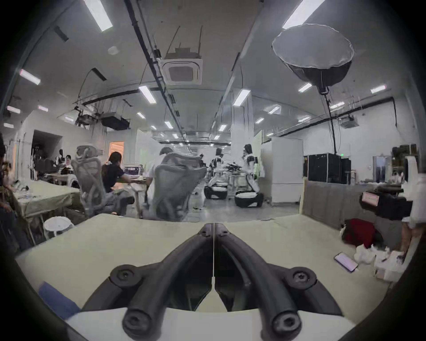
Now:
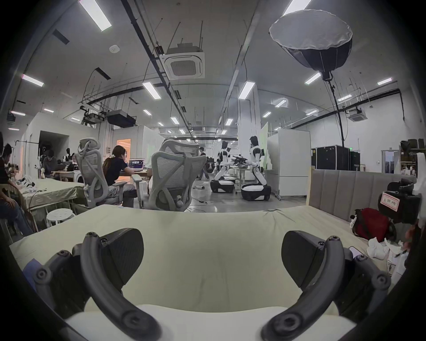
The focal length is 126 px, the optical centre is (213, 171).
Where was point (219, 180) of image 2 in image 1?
[212, 187]
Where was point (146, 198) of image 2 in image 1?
[146, 208]
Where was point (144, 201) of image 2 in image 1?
[144, 210]
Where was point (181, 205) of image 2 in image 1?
[181, 215]
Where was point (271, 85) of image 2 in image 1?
[265, 93]
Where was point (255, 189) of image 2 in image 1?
[248, 196]
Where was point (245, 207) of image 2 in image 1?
[239, 214]
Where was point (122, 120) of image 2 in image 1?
[116, 122]
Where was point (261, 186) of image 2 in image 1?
[255, 193]
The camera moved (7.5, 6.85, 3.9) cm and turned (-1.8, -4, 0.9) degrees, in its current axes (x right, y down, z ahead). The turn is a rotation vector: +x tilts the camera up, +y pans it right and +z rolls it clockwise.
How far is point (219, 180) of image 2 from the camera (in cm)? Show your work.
Match in image 1: (212, 187)
Lens distortion: small
Corrected for the turn = (212, 187) rotated by (1.8, 4, -0.9) degrees = (221, 183)
Parallax in y = 183 - 180 = 3 px, too small to triangulate
Depth by eye ≈ 365.4 cm
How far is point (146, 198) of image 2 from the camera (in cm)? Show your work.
Match in image 1: (146, 208)
Lens distortion: too large to triangulate
Depth by eye ≈ 111.2 cm
